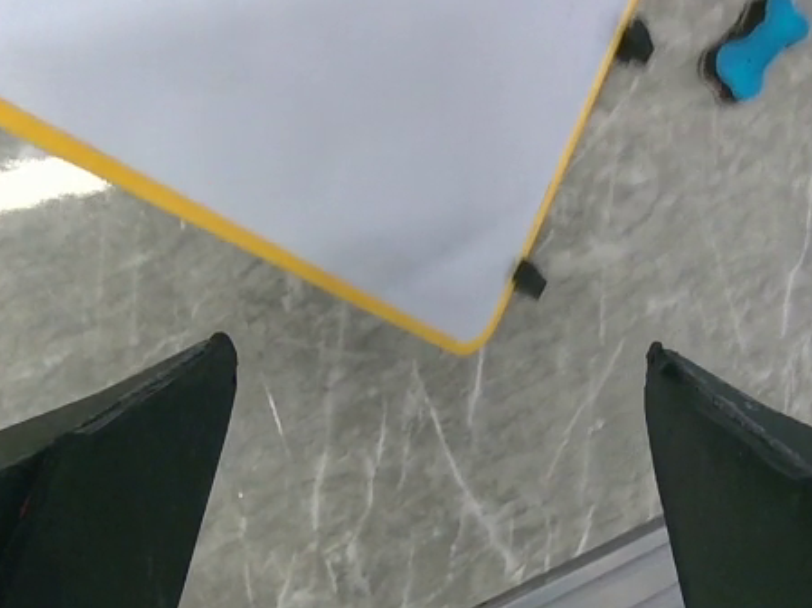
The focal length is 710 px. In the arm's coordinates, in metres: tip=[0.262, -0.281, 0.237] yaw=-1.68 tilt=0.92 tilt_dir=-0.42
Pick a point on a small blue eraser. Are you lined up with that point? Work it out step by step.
Small blue eraser: at (755, 42)
Spot straight below the gripper: (287, 300)
Error right in the image ≈ 0.270 m
Error up in the image ≈ 0.155 m
Image right, in the arm's axes = (cos(yaw), sin(yaw)) = (cos(-1.68), sin(-1.68)) = (-0.109, -0.994)
Image up, in the arm's axes = (-sin(yaw), cos(yaw)) = (0.994, -0.109)
Move = error right × image right + error up × image up = 0.270 × (-0.109, -0.994) + 0.155 × (0.994, -0.109) = (0.125, -0.285) m
Target = tip + move = (0.262, -0.281) + (0.125, -0.285) = (0.387, -0.566) m
Distance to move = √(0.125² + (-0.285)²) = 0.311 m
Lined up (within 0.02 m)? 0.311 ≥ 0.02, so no
